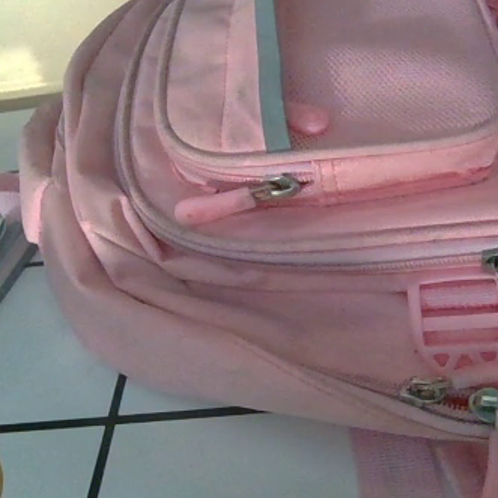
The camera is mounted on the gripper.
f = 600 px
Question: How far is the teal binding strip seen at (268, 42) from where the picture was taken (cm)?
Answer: about 25.6 cm

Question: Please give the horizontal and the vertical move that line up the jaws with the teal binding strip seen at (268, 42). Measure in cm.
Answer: 0.6 cm to the left; 3.3 cm up

